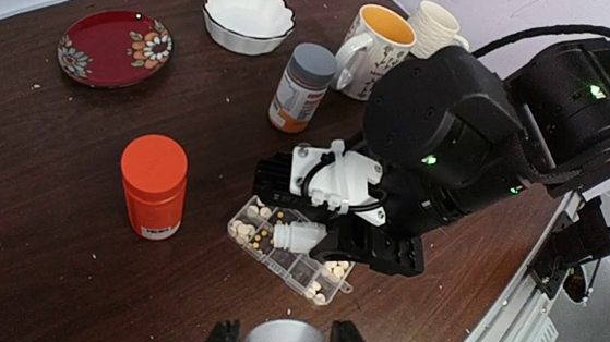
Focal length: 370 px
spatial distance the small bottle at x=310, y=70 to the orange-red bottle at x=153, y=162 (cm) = 19.3
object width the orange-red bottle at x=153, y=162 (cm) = 4.9
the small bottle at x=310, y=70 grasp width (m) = 0.049
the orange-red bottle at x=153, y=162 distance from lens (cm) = 26.7
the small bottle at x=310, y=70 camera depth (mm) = 377
